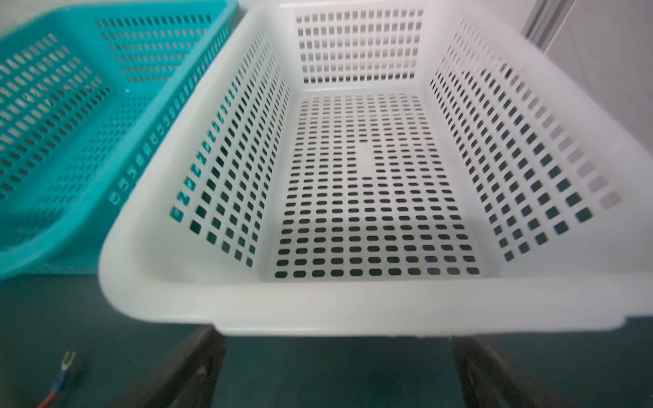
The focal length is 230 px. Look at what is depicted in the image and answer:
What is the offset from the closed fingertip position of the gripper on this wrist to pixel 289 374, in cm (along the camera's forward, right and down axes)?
(6.7, -3.3, 6.7)

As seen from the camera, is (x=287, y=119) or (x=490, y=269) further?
(x=287, y=119)

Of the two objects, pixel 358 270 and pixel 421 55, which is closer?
pixel 358 270

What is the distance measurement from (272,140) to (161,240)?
0.157m

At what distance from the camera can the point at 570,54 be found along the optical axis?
31.4 cm

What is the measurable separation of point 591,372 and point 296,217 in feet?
0.789

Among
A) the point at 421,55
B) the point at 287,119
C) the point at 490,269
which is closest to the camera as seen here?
the point at 490,269

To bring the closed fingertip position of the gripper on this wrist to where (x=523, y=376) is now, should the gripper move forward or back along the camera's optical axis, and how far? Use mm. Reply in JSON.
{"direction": "back", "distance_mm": 29}

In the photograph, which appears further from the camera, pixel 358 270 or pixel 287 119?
pixel 287 119

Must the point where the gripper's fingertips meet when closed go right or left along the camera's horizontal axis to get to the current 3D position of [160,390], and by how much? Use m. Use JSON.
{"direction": "left", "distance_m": 0.046}

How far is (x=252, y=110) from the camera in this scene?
0.730 feet

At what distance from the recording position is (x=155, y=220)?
0.384 ft

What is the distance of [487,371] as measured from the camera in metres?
0.071

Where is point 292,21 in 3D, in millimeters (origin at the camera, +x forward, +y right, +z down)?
(296, -58, -212)

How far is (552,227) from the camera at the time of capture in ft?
0.482

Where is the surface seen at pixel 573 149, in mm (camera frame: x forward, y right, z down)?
(140, 145, -28)

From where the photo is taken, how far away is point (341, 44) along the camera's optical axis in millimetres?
312

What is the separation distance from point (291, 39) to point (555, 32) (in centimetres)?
37.7

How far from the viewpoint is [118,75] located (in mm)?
357

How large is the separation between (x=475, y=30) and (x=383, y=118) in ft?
0.414

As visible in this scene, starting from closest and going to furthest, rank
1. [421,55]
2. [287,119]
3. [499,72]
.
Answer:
1. [499,72]
2. [287,119]
3. [421,55]

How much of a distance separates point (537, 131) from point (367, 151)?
0.499 ft

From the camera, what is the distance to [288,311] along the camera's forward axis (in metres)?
0.088

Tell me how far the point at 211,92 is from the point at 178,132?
0.045 m

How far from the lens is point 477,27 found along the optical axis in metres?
0.243

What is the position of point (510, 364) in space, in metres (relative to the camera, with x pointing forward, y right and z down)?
(0.068, 0.051, 0.047)

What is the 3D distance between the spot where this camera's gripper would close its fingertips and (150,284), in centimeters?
7.9
